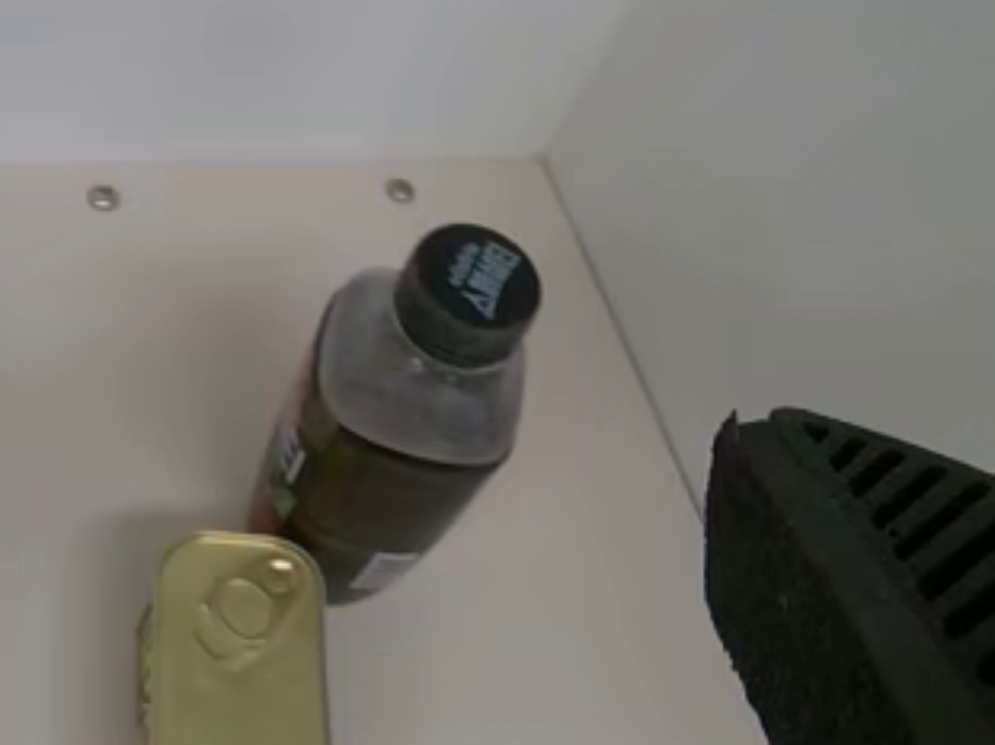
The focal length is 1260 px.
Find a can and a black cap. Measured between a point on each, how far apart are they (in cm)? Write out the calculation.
Can: pixel (235, 724), depth ≈ 38.5 cm
Black cap: pixel (471, 282), depth ≈ 35.0 cm
Gap in the image plane ≈ 15.0 cm
Depth gap = 38.5 - 35.0 = 3.5 cm
Total distance = sqrt(gap in the image plane^2 + depth gap^2) = sqrt(15.0^2 + 3.5^2) = 15.4 cm
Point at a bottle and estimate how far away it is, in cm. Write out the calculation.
Pixel: (401, 417)
Edges: (306, 370), (506, 456)
Size in the image = sqrt((506 - 306)^2 + (456 - 370)^2) = 218 px
Real size ≈ 6.5 cm
Depth = focal length * real size / size in the image = 1260 * 6.5 / 218 = 37.6 cm
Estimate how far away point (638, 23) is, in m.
0.56
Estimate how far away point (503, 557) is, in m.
0.50
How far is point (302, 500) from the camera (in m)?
0.41
